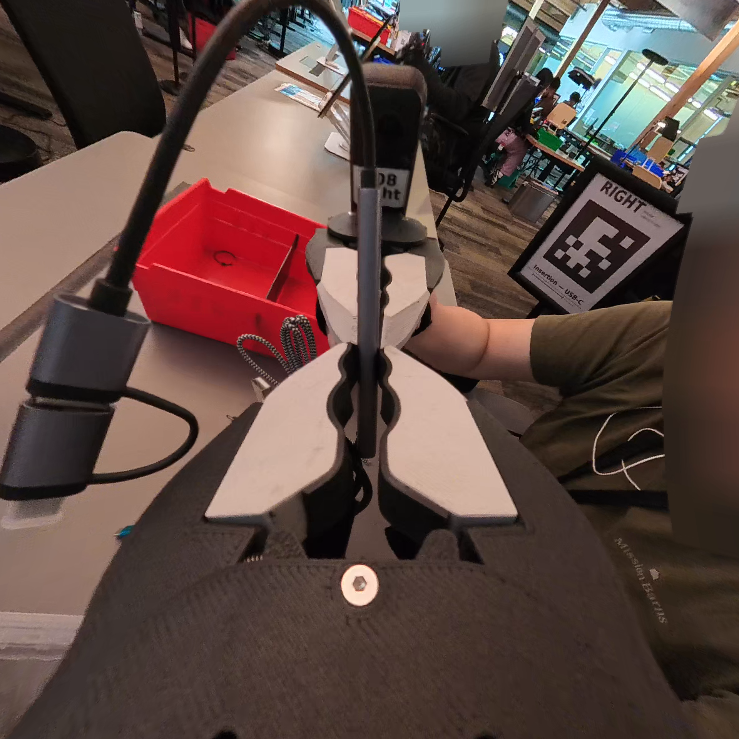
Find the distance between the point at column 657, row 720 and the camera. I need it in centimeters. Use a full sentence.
Seen from the camera, the point at column 657, row 720 lies at a depth of 4.0 centimeters.
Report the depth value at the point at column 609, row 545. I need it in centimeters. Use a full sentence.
The depth of the point at column 609, row 545 is 32.8 centimeters.
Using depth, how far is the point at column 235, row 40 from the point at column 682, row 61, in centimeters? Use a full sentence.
From the point at column 235, row 40 to the point at column 682, row 61 it is 787.8 centimeters.
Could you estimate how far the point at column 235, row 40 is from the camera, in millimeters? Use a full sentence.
The point at column 235, row 40 has a depth from the camera of 68 millimeters.
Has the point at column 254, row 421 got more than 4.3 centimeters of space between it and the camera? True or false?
True.
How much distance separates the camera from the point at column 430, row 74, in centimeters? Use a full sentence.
The point at column 430, row 74 lies at roughly 156.7 centimeters from the camera.
